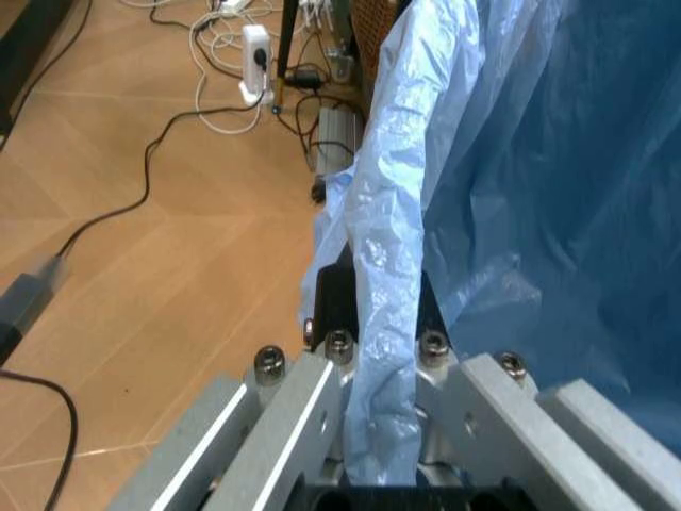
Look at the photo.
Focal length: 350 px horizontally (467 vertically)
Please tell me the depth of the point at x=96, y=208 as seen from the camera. ~78.0 cm
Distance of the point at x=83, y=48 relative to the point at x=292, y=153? ~74.8 cm
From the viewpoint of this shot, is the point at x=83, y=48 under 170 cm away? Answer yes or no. Yes
